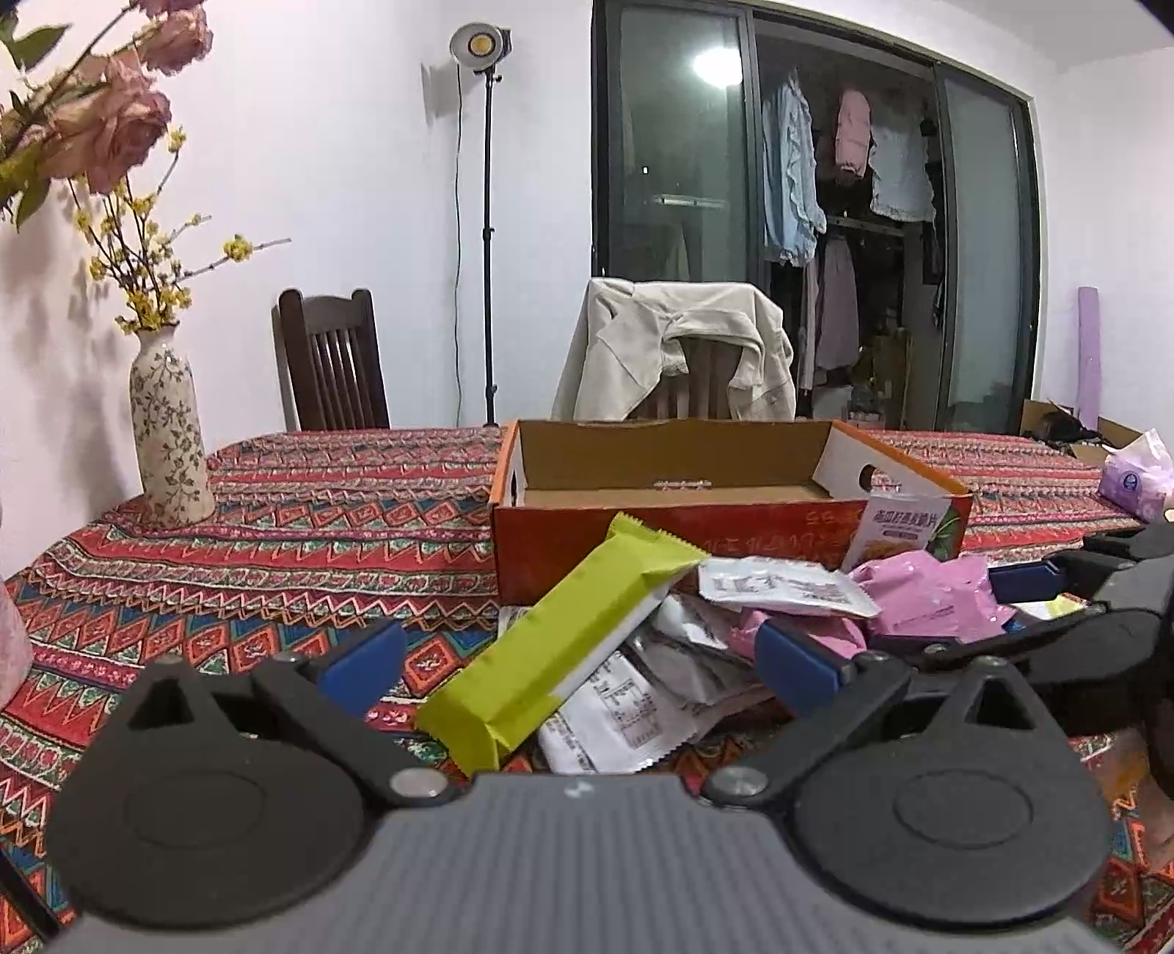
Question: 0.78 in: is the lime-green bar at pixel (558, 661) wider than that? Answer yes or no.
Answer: yes

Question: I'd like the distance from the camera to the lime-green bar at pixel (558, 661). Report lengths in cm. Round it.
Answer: The depth is 22 cm.

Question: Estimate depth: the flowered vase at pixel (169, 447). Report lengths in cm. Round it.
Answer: The flowered vase at pixel (169, 447) sits about 40 cm away.

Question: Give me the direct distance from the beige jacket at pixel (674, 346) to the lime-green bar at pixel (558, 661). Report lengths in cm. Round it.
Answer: That's roughly 117 cm.

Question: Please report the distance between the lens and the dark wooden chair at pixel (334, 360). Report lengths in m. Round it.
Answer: That's 1.02 m.

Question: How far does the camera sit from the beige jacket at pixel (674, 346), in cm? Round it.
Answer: I'd say 129 cm.

